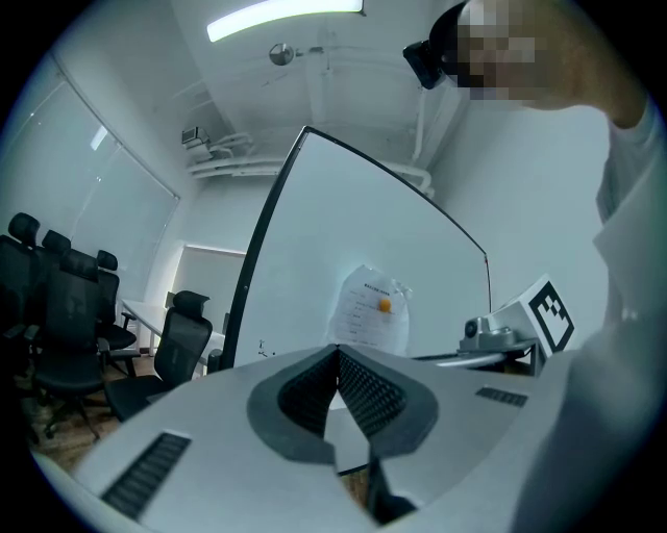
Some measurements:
sensor-to-pixel x=466, y=278 distance - 56 cm
sensor-to-pixel x=252, y=186 distance - 204 cm
sensor-to-pixel x=262, y=318 distance - 23 cm
sensor-to-pixel x=235, y=133 distance - 172 cm
sensor-to-pixel x=203, y=178 distance - 201 cm
